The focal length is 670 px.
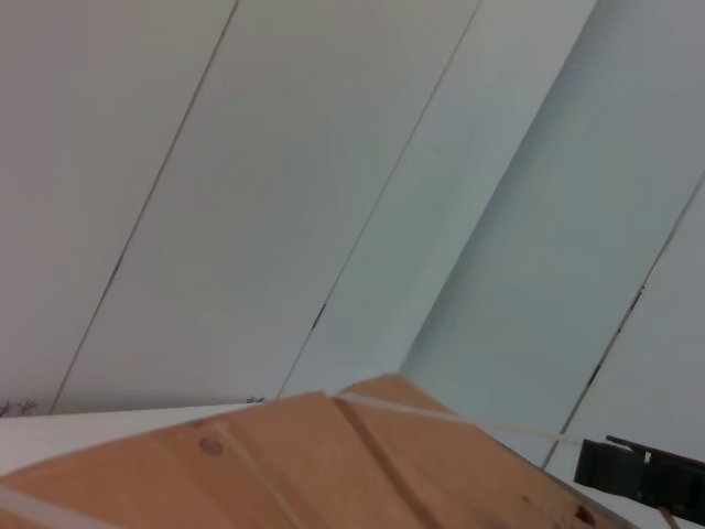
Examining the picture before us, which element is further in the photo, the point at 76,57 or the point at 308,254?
the point at 308,254

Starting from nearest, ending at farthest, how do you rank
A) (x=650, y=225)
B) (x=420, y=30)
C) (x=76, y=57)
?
(x=76, y=57) < (x=420, y=30) < (x=650, y=225)

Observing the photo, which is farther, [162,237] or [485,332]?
[485,332]

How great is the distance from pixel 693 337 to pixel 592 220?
242 millimetres

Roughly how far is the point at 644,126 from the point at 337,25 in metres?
0.639

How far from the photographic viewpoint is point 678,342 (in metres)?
1.060

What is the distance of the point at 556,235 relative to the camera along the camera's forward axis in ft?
3.823

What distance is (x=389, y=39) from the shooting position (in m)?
0.794

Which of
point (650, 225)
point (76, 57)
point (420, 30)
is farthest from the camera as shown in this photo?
point (650, 225)

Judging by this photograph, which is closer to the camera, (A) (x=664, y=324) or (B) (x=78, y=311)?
(B) (x=78, y=311)

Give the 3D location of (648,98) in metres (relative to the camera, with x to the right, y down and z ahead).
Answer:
(0.501, -0.279, 1.120)

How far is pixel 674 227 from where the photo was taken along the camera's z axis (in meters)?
1.081

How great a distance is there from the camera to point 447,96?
945 millimetres

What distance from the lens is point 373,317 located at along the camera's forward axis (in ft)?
3.484

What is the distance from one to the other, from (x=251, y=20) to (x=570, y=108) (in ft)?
2.357

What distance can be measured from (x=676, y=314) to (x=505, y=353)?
0.912 feet

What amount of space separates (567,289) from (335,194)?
0.508 m

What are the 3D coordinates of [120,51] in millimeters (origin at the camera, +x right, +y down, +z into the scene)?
(-186, -179, 561)

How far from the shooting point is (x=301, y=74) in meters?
0.716

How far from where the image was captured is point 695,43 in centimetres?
109.2

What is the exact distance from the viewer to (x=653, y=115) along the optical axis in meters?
1.113

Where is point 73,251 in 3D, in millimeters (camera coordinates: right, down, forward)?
(-243, -14, 604)

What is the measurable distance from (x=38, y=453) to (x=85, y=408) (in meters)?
0.119
